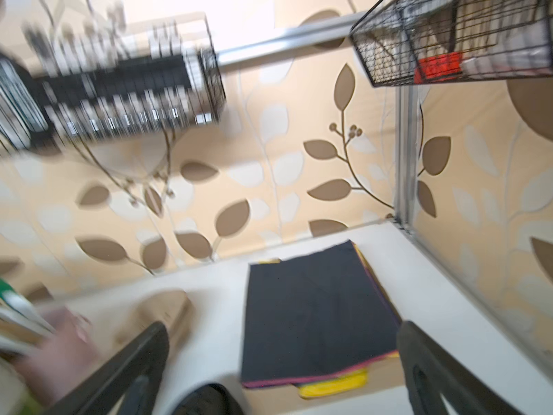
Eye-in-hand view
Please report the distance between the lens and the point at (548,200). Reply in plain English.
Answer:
Depth: 28.2 cm.
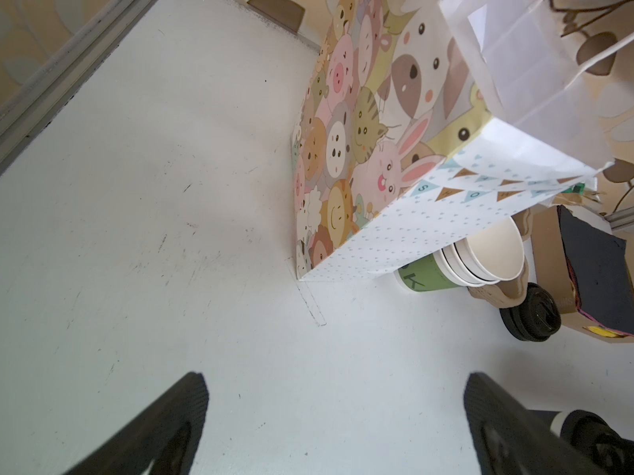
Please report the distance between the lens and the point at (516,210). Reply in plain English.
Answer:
Depth: 18.8 cm.
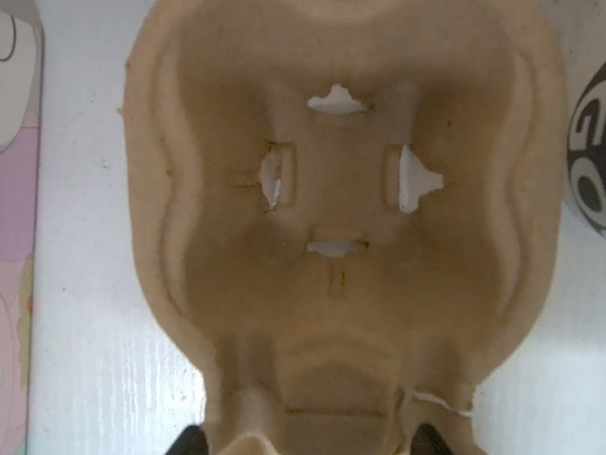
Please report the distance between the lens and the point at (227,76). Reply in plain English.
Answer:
Depth: 11.1 cm.
